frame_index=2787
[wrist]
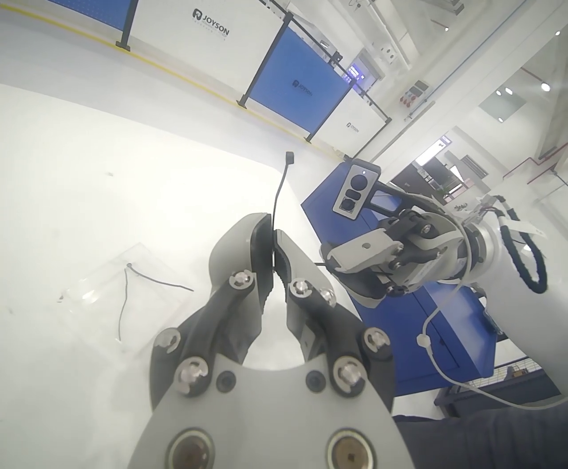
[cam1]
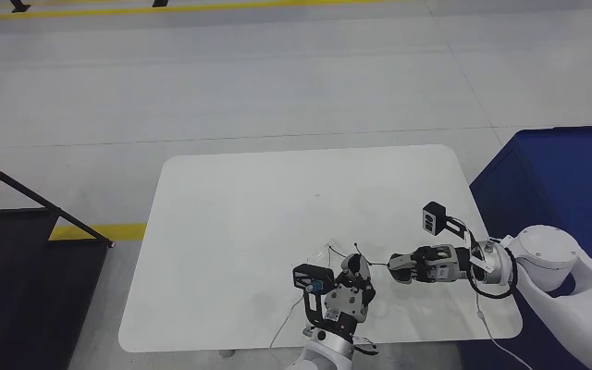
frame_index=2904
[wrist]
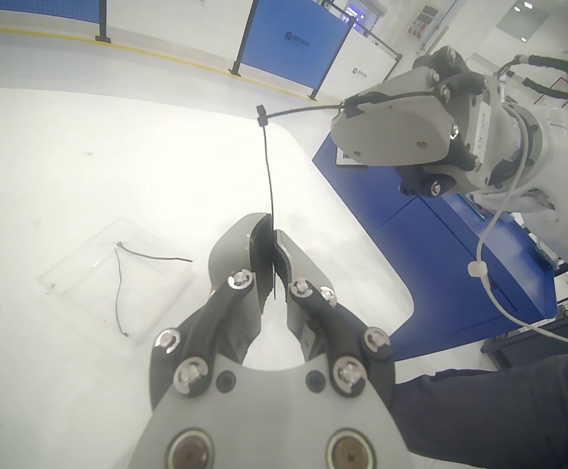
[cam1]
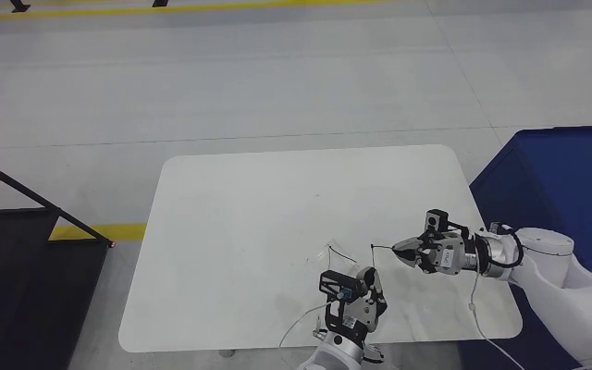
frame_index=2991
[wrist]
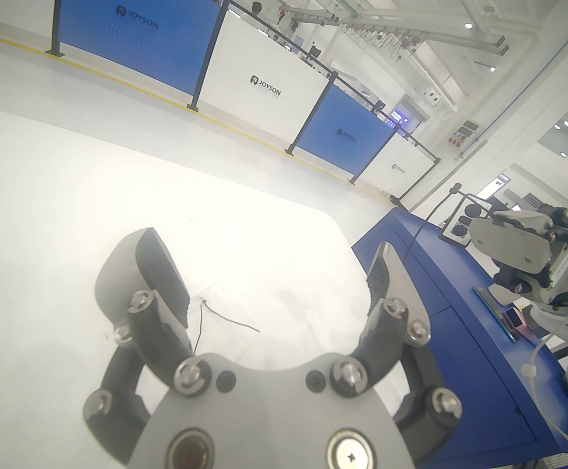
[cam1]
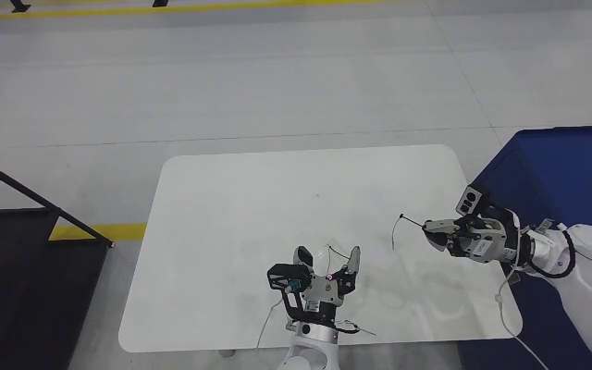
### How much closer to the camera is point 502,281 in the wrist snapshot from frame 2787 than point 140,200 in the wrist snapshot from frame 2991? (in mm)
174

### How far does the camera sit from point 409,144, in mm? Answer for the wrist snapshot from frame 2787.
4074

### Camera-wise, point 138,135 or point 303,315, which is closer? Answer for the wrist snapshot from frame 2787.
point 303,315

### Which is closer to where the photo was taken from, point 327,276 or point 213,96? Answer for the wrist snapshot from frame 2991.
point 327,276

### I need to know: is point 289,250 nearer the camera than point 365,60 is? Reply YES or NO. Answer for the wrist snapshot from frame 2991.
YES

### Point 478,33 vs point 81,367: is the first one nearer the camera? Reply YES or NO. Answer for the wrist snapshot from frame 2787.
NO

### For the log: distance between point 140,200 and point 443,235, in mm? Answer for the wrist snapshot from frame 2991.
485

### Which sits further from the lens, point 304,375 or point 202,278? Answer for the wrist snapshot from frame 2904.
point 202,278

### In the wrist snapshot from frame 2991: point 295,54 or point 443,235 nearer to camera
point 443,235

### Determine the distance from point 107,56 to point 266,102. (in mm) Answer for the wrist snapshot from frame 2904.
1693

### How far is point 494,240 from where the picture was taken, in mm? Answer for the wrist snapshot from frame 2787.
188

